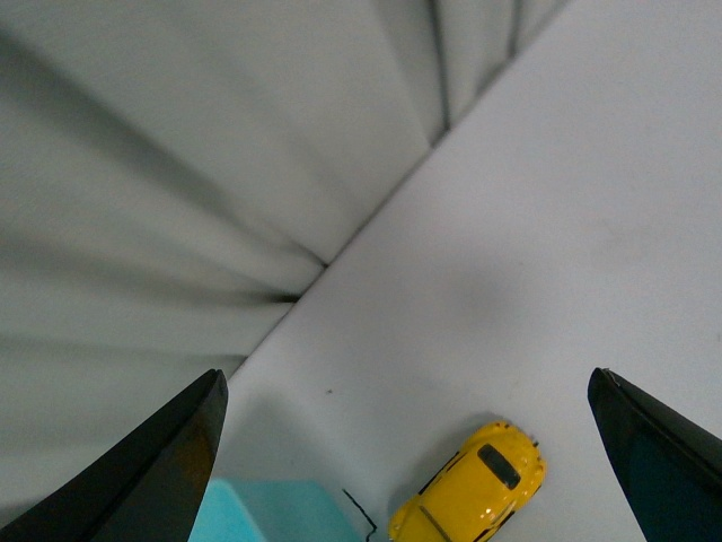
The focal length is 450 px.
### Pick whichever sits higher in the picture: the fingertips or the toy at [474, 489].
the fingertips

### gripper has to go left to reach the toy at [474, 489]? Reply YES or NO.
NO

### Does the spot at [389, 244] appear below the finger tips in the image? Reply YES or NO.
NO

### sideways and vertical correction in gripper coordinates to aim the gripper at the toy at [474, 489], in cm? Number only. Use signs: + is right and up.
(5, -15)

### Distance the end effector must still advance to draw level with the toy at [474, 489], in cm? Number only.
8

